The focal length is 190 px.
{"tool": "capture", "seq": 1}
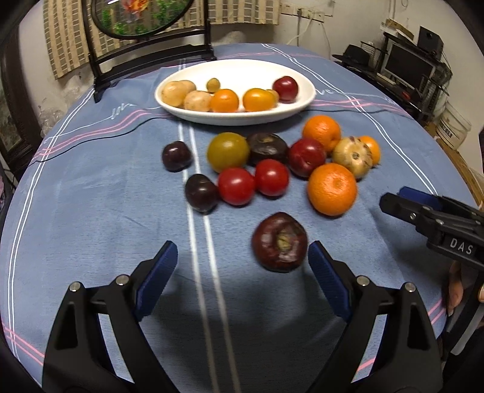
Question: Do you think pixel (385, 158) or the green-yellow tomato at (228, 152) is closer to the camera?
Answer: the green-yellow tomato at (228, 152)

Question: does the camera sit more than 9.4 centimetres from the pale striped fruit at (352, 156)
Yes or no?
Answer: yes

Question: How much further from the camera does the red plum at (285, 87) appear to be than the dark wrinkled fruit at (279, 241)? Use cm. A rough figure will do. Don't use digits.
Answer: twelve centimetres

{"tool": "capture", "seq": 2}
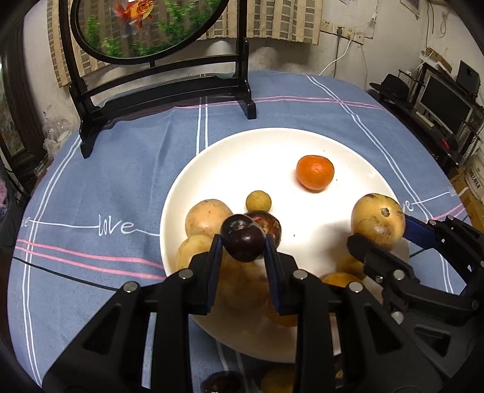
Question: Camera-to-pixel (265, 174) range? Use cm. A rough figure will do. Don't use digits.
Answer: twenty-two centimetres

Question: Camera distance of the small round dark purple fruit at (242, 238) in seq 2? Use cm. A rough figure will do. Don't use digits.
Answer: eleven centimetres

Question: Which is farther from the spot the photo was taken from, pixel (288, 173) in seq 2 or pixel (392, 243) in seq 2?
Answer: pixel (288, 173) in seq 2

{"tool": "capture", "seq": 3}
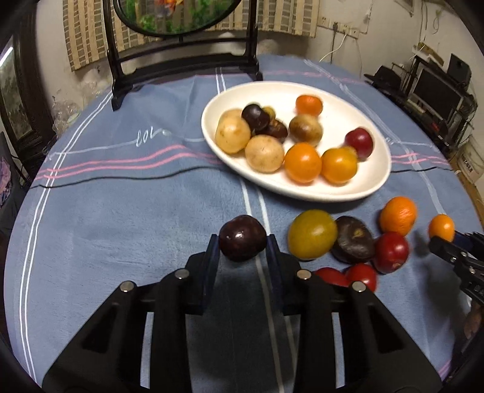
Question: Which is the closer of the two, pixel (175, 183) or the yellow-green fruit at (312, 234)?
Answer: the yellow-green fruit at (312, 234)

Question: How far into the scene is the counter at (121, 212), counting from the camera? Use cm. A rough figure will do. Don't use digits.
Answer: sixteen centimetres

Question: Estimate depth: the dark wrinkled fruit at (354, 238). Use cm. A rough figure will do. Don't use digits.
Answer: thirteen centimetres

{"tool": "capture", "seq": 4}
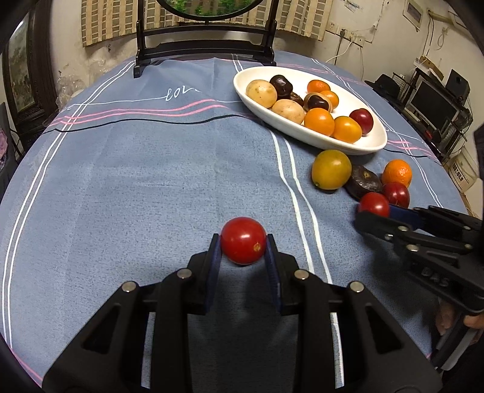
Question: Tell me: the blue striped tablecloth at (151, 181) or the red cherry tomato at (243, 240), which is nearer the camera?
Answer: the red cherry tomato

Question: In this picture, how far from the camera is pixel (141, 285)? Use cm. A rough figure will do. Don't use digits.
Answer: ten centimetres

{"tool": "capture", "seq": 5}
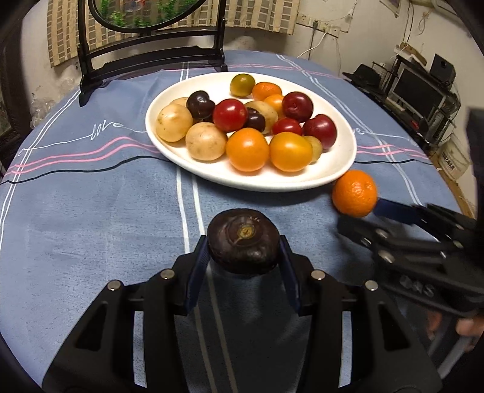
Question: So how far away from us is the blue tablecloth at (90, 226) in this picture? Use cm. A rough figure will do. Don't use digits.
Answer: twelve centimetres

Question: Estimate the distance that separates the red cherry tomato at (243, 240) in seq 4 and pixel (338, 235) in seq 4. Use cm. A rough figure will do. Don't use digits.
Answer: nine centimetres

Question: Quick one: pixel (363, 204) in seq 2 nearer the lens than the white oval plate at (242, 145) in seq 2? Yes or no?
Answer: yes

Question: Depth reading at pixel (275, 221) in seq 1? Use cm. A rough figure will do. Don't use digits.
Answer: thirteen centimetres

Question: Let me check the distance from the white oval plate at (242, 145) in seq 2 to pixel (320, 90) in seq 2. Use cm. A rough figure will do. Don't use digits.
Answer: thirty-two centimetres

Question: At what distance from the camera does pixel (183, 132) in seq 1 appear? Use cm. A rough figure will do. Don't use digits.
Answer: twenty-one centimetres

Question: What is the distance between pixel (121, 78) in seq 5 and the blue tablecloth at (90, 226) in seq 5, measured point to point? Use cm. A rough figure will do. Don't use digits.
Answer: forty-two centimetres

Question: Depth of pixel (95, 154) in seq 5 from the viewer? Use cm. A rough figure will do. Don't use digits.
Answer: seventeen centimetres

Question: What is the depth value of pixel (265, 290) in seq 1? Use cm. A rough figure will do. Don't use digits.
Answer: twelve centimetres

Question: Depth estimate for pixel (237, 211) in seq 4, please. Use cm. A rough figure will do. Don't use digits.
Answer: fifteen centimetres

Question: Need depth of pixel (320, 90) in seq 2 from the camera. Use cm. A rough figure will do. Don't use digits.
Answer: thirty-nine centimetres

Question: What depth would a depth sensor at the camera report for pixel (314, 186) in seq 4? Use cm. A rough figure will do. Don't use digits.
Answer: seventeen centimetres

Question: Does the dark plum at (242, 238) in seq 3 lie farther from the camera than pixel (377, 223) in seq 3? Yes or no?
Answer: no

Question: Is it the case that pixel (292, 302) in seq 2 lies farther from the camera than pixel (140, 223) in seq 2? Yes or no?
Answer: no

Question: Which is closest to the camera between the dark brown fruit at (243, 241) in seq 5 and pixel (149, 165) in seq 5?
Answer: the dark brown fruit at (243, 241) in seq 5

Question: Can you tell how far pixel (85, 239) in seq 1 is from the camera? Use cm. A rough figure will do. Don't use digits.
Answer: thirteen centimetres

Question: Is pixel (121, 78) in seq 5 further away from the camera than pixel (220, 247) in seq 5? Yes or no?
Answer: yes

